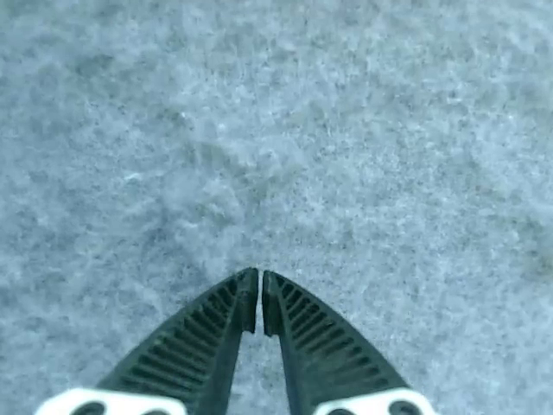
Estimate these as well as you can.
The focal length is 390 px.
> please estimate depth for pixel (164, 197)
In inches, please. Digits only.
5.5
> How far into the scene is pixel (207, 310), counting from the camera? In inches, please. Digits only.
4.1
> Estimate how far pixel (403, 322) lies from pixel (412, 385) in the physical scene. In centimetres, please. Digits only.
2.1
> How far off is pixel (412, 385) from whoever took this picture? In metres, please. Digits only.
0.133
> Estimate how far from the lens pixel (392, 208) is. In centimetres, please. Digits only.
14.1
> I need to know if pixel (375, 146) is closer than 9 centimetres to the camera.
Nope.
